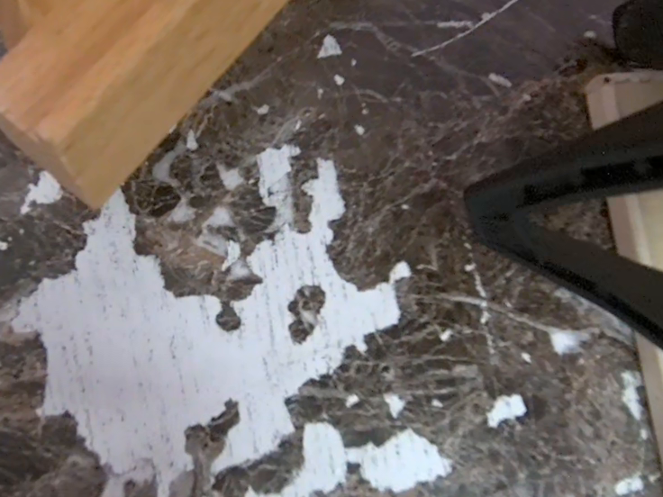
Input: Give the depth of the point at [555, 326] relative to the camera. Measure in metres. Just the number.
Output: 0.179
Input: The point at [260, 139] is it farther from camera than the point at [587, 145]? True or false?
Output: True.
Input: Give the depth of the point at [399, 350] relative to the camera. Measure in metres. Just the number.
Output: 0.164
Input: The point at [118, 449] closer than 0.073 m to the lens? True or false?
Output: False.
Input: How far apart are the point at [587, 145] and the point at [106, 265] in real space, point to point (metres)? Just the number.
Output: 0.108
